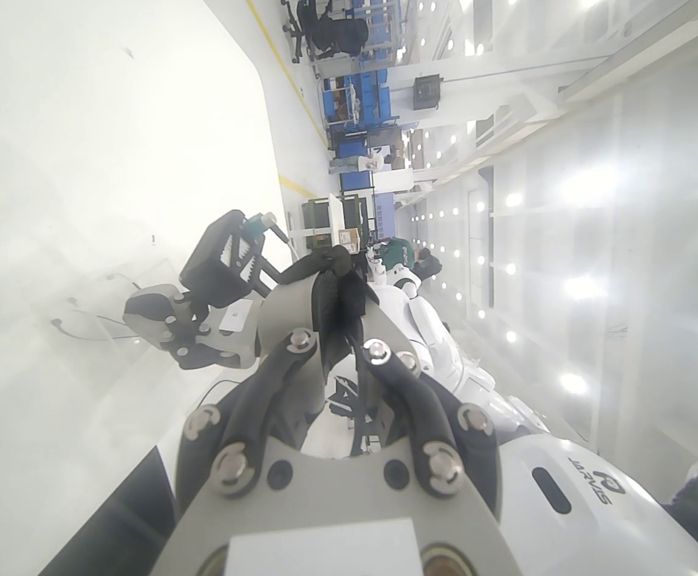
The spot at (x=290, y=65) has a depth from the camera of 3.5 m.
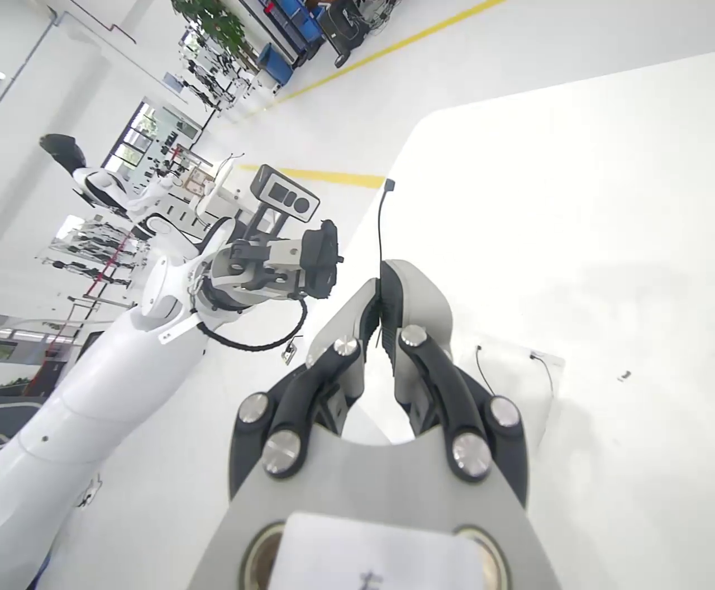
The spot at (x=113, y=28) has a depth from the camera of 4.6 m.
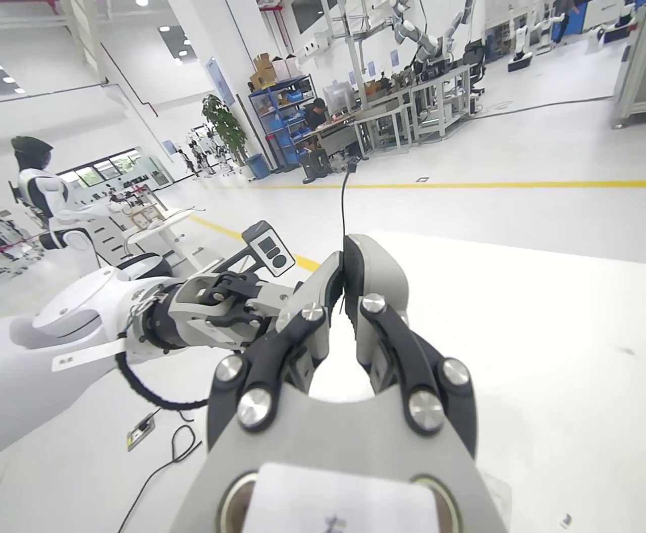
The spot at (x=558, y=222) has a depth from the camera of 1.4 m.
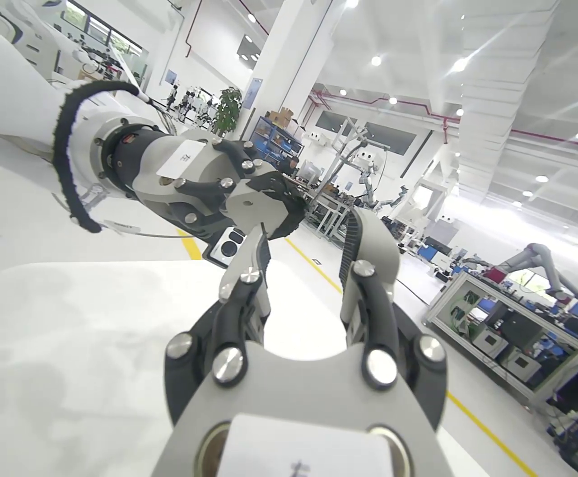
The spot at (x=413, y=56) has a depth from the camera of 4.6 m.
